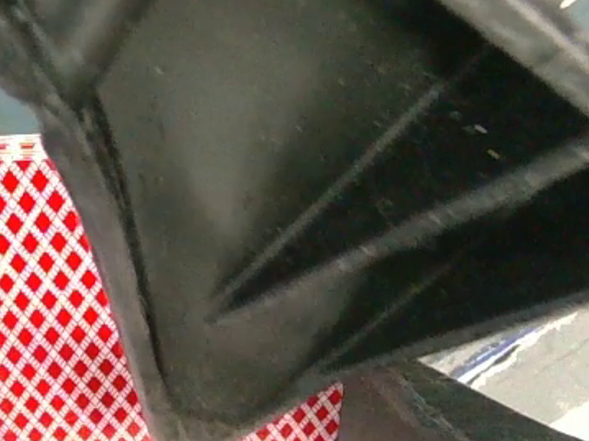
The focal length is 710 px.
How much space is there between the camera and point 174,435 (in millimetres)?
95

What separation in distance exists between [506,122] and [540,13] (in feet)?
0.04

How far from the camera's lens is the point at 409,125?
0.07m

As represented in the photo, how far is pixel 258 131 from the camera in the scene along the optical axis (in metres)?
0.06

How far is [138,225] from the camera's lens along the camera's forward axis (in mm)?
69

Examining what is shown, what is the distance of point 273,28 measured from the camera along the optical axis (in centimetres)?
5.7

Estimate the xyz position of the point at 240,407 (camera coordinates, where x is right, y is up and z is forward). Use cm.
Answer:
(-0.7, -2.5, 9.3)

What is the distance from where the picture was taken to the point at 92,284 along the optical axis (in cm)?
10.0

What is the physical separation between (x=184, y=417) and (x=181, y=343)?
0.02m

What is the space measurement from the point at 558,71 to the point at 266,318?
0.140ft

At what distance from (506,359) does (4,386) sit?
0.27 m

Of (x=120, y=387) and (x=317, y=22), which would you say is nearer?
(x=317, y=22)

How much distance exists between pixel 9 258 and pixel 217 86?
0.171ft

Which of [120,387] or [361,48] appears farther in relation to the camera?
[120,387]

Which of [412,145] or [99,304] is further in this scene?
[99,304]

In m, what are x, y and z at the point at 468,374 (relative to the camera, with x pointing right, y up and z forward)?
(0.075, -0.069, 0.333)

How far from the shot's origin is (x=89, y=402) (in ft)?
0.35

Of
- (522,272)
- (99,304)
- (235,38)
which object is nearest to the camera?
(235,38)

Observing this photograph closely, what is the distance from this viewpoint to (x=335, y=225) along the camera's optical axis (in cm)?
7.3

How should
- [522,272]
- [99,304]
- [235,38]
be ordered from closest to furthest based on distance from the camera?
[235,38], [522,272], [99,304]

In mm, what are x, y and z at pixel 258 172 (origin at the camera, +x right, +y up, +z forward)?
(-4, 5, 68)

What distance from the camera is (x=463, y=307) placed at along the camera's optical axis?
80 millimetres
